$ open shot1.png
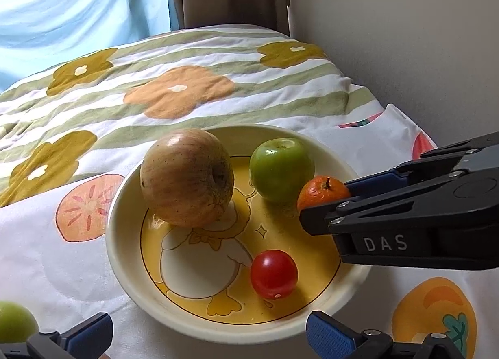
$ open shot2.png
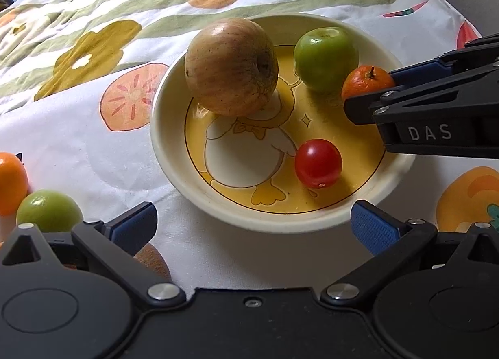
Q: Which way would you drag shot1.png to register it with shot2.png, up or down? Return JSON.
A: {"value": "up"}
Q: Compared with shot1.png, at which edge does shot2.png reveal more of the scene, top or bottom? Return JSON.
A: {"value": "bottom"}
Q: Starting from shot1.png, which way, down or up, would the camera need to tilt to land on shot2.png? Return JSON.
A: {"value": "down"}
